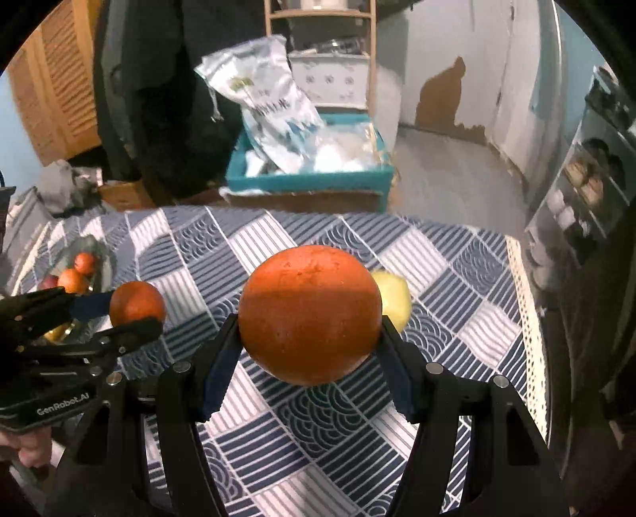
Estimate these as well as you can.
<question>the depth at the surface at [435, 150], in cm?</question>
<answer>118.3 cm</answer>
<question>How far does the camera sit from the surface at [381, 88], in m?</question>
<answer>0.799 m</answer>
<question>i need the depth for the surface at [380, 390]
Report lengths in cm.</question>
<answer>22.7 cm</answer>
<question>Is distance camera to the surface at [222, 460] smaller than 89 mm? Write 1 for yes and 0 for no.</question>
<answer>0</answer>
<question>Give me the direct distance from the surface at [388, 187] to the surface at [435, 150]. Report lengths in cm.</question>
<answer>101.3 cm</answer>
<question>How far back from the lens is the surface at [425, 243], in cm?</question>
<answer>31.0 cm</answer>
